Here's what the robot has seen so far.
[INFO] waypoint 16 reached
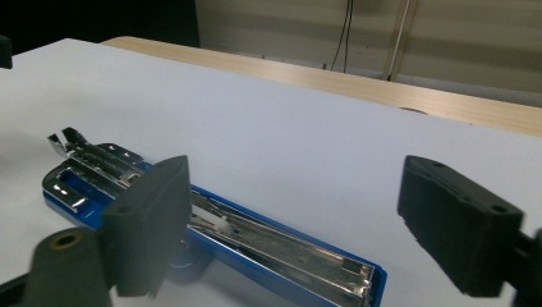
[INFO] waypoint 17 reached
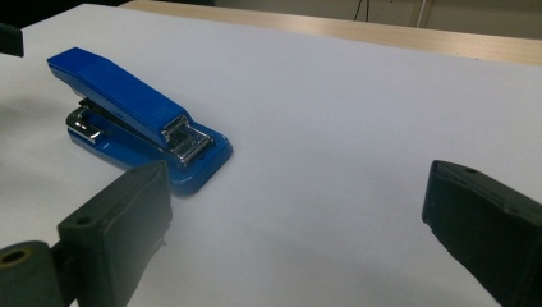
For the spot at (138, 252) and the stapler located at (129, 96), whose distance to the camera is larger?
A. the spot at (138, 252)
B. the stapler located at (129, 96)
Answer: B. the stapler located at (129, 96)
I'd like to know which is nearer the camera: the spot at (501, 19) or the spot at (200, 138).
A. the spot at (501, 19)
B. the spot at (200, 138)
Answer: B. the spot at (200, 138)
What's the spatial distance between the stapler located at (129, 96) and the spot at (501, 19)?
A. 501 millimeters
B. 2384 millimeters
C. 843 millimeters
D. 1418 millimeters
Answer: D. 1418 millimeters
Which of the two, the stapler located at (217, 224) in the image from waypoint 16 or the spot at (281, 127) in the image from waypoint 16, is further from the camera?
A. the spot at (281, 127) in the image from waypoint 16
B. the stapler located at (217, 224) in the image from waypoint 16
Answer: A. the spot at (281, 127) in the image from waypoint 16
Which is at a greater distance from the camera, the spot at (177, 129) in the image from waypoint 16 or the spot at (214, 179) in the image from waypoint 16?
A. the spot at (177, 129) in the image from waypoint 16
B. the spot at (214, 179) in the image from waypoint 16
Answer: A. the spot at (177, 129) in the image from waypoint 16
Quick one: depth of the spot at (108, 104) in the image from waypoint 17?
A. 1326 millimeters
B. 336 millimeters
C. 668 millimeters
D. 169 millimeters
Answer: D. 169 millimeters
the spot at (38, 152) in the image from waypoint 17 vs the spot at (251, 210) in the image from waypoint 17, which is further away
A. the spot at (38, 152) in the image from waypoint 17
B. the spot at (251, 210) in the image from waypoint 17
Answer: A. the spot at (38, 152) in the image from waypoint 17
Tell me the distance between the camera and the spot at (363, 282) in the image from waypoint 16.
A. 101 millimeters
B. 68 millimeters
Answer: A. 101 millimeters
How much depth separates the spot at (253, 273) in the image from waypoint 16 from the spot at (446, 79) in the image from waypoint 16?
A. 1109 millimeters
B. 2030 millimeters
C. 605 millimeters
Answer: A. 1109 millimeters
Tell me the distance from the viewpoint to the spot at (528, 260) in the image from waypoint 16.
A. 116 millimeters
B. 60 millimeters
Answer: B. 60 millimeters
